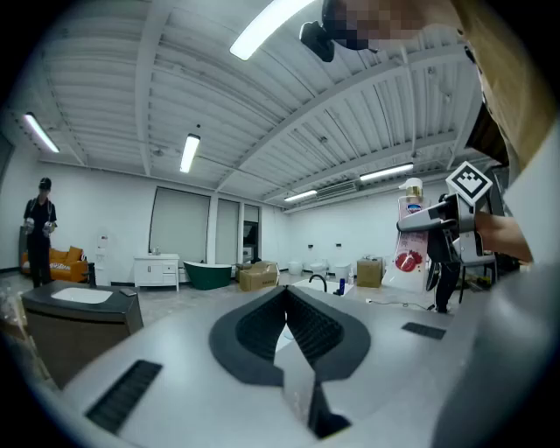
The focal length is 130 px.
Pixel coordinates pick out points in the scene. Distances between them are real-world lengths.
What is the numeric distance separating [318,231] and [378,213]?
7.076 ft

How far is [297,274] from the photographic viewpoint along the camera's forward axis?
4.648 m

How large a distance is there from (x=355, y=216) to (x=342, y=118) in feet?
10.112

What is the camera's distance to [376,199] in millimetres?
3514

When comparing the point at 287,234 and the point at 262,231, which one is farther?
the point at 287,234

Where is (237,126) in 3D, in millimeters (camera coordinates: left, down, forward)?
(720, -1500, 1727)

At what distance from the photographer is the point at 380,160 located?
84.62 inches

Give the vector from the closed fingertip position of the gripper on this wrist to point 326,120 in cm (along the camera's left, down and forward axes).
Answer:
(-64.8, -160.5, 154.0)

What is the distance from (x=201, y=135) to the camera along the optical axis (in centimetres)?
178.3

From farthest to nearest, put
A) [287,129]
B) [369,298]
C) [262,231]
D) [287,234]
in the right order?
1. [287,234]
2. [262,231]
3. [369,298]
4. [287,129]

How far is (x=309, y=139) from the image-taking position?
208.3 cm

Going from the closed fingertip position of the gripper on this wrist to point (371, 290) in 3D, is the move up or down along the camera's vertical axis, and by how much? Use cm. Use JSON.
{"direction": "down", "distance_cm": 156.0}

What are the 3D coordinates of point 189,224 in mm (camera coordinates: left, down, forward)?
(2668, 65, 3261)

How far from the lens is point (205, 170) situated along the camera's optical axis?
2866 mm

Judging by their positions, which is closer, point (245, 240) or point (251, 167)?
point (251, 167)

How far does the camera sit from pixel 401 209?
21.6cm

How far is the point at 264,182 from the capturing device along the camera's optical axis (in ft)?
12.169

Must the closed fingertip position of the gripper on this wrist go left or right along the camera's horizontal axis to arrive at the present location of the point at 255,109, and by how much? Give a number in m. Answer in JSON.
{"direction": "left", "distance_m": 0.388}

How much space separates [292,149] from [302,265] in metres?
3.885

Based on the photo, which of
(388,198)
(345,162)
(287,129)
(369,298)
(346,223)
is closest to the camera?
(287,129)

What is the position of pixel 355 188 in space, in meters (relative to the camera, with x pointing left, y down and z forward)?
(-2.033, -0.950, 3.379)

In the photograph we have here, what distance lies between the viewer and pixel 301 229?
533.0cm

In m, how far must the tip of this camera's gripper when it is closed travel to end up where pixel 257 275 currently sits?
3.033

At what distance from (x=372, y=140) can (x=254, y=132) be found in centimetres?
212.2

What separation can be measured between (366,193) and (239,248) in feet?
13.959

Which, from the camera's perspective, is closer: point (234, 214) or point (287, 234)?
point (234, 214)

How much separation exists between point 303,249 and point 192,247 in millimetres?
3899
